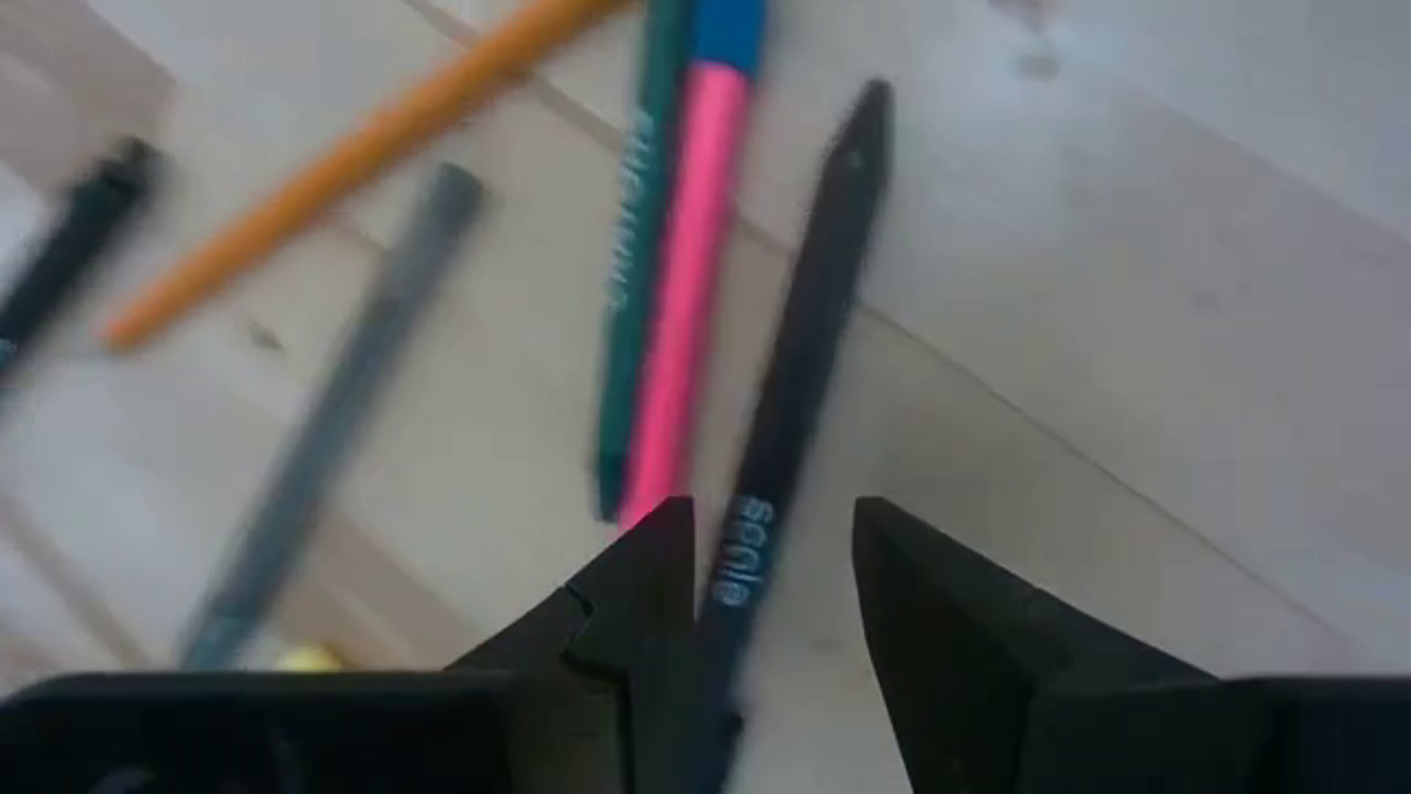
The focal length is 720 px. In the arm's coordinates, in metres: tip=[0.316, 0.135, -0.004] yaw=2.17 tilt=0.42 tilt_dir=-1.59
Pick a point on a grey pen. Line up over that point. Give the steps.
Grey pen: pixel (424, 254)
Where the gripper would land: (784, 516)
Error right in the picture ~ -0.072 m
Error up in the picture ~ 0.043 m
Picture right, in the arm's axes = (cos(yaw), sin(yaw)) = (cos(2.17), sin(2.17)) = (-0.564, 0.826)
Picture up, in the arm's axes = (-sin(yaw), cos(yaw)) = (-0.826, -0.564)
Move = error right * picture right + error up * picture up = -0.072 * (-0.564, 0.826) + 0.043 * (-0.826, -0.564) = (0.005, -0.084) m
Goal = tip + move = (0.316, 0.135) + (0.005, -0.084) = (0.321, 0.051) m
Length of the move = sqrt(0.005**2 + (-0.084)**2) = 0.084 m
Already lined up (within 0.02 m)? 0.084 >= 0.02, so no
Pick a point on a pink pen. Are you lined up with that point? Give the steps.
Pink pen: pixel (713, 73)
Where the gripper would land: (784, 516)
Error right in the picture ~ -0.011 m
Error up in the picture ~ 0.068 m
Picture right, in the arm's axes = (cos(yaw), sin(yaw)) = (cos(2.17), sin(2.17)) = (-0.564, 0.826)
Picture up, in the arm's axes = (-sin(yaw), cos(yaw)) = (-0.826, -0.564)
Move = error right * picture right + error up * picture up = -0.011 * (-0.564, 0.826) + 0.068 * (-0.826, -0.564) = (-0.050, -0.047) m
Goal = tip + move = (0.316, 0.135) + (-0.050, -0.047) = (0.266, 0.088) m
Length of the move = sqrt((-0.050)**2 + (-0.047)**2) = 0.069 m
Lined up (within 0.02 m)? 0.069 >= 0.02, so no
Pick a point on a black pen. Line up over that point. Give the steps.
Black pen: pixel (111, 195)
Where the gripper would land: (784, 516)
Error right in the picture ~ -0.153 m
Error up in the picture ~ 0.058 m
Picture right, in the arm's axes = (cos(yaw), sin(yaw)) = (cos(2.17), sin(2.17)) = (-0.564, 0.826)
Picture up, in the arm's axes = (-sin(yaw), cos(yaw)) = (-0.826, -0.564)
Move = error right * picture right + error up * picture up = -0.153 * (-0.564, 0.826) + 0.058 * (-0.826, -0.564) = (0.038, -0.159) m
Goal = tip + move = (0.316, 0.135) + (0.038, -0.159) = (0.354, -0.024) m
Length of the move = sqrt(0.038**2 + (-0.159)**2) = 0.163 m
Already lined up (within 0.02 m)? 0.163 >= 0.02, so no
